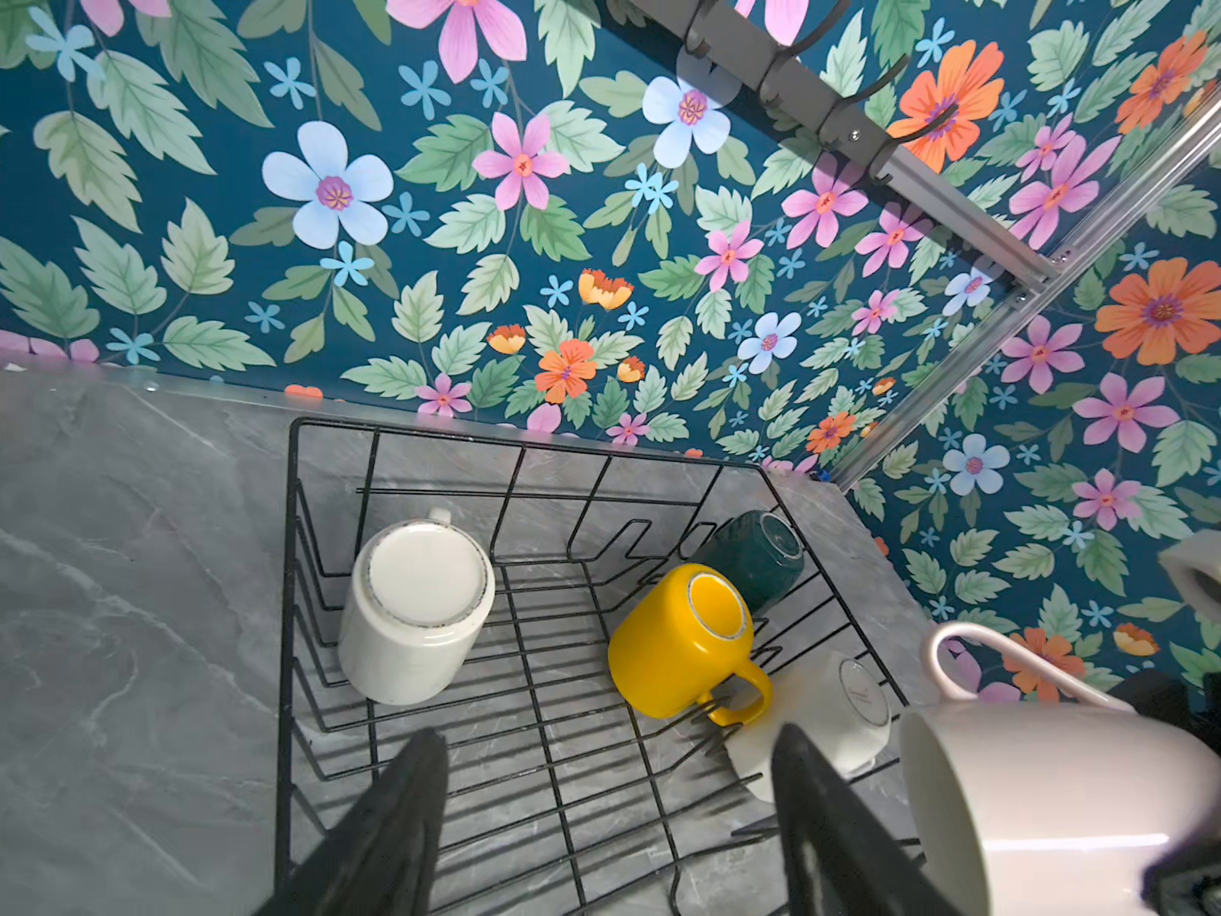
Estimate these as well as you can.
In the image, going from the black rack @ (594, 796) to the dark green mug @ (752, 548), is the direction up or down?
=> Up
Where the black rack @ (594, 796) is the reference, is the cream mug @ (828, 691) right or left of it in the photo?
=> Right
Hey, can you tell me if the white mug @ (421, 593) is narrower than 20cm? Reply YES or NO.
=> YES
To reach the white mug @ (421, 593), which way would the dark green mug @ (752, 548) need to slide across the image, right or left?
=> Left
Does the yellow mug @ (685, 637) need to move down or up in the image so that it reaches the black rack @ (594, 796)?
=> Down
Measured from the camera's view, what's the offset of the cream mug @ (828, 691) from the yellow mug @ (685, 637) in left/right, up/down and forward/back? I need it in cm.
=> 10cm to the right / 4cm down / 1cm forward
